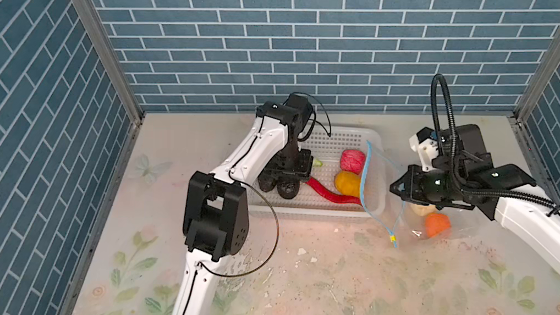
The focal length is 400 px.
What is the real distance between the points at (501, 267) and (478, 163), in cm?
41.0
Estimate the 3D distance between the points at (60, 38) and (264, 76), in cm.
49.8
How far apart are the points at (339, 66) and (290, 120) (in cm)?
42.8
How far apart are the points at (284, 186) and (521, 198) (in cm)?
56.8
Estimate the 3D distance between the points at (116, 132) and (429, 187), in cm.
90.4
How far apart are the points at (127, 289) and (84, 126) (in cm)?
40.8
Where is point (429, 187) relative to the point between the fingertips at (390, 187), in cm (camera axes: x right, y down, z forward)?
4.7, -1.1, -11.4
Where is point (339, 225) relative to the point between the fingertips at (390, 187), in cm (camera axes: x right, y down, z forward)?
-9.6, 10.7, 15.6
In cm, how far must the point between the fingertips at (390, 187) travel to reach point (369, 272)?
21.8
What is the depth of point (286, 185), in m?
0.999
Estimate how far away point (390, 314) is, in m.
0.861
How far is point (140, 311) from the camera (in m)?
0.862
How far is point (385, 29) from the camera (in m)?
1.044
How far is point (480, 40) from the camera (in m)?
1.078
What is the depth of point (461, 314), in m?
0.862
